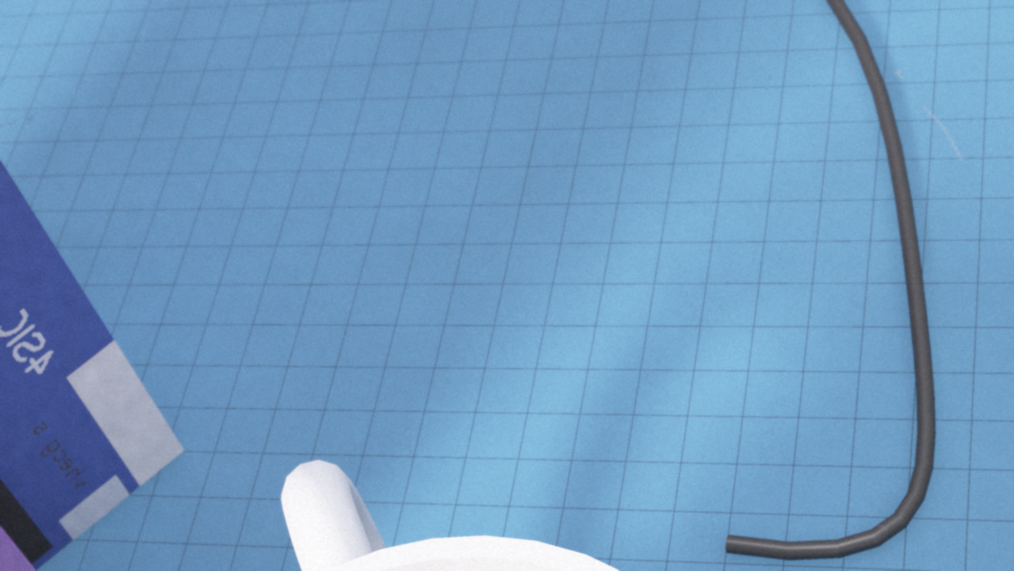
The camera is separated from point (379, 545) by 311 mm.
The estimated distance from point (74, 397) to point (326, 165) is 86 mm.
From where the picture was taken, point (95, 519) is about 371 mm away.
The scene depth at point (904, 85) is 393 mm.
In the comparison between point (326, 165) and point (74, 397), the closer to the camera is point (74, 397).
The straight-line distance between point (904, 85) and point (50, 521) is 180 mm.
The distance of point (379, 545) from point (95, 519) is about 82 mm.
